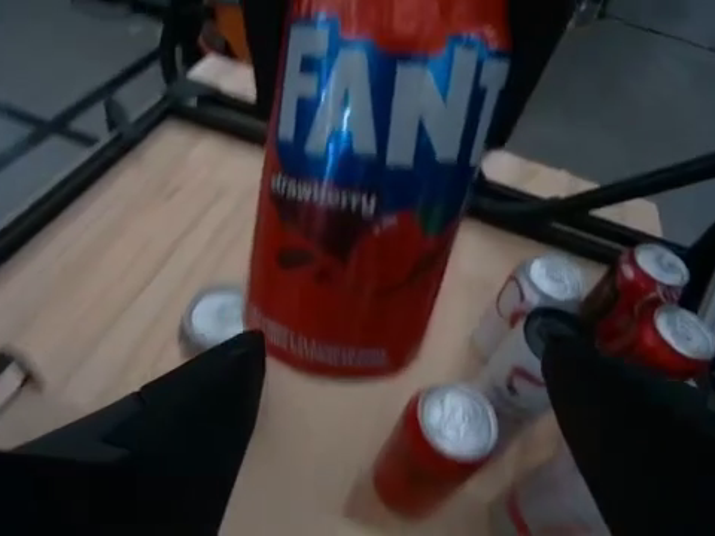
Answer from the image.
Q: Measure the width of the red can at (443, 439) from the image.
A: 2.2 inches
Q: i need the depth for the silver Diet Coke can at (513, 386)
A: 13.8 inches
